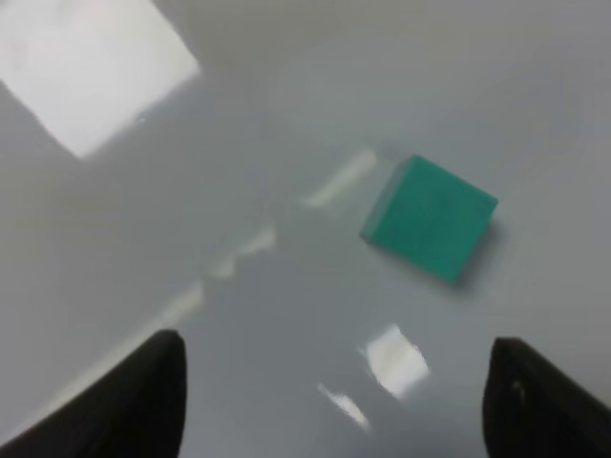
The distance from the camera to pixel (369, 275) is 26.6 centimetres.
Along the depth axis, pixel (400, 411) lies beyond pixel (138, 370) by 15.9 centimetres.
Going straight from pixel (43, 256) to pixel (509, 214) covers 21.0 centimetres.
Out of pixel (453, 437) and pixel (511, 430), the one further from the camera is pixel (453, 437).
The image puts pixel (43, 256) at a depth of 25.6 centimetres.
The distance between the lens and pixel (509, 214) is 26.9 centimetres.
